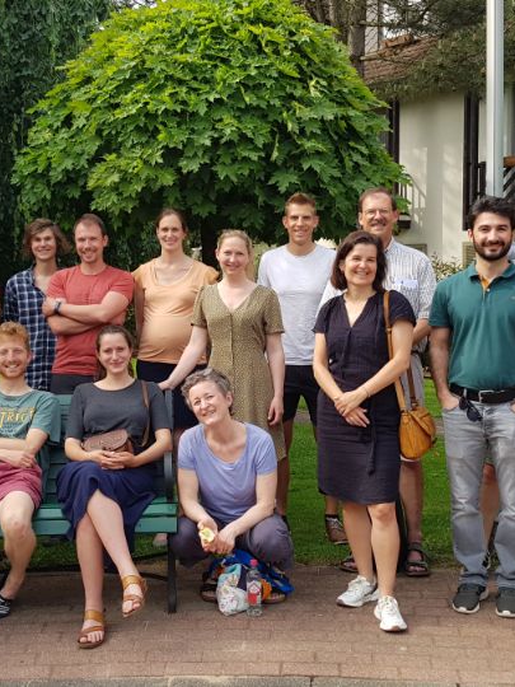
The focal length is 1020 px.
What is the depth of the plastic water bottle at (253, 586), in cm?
497.3
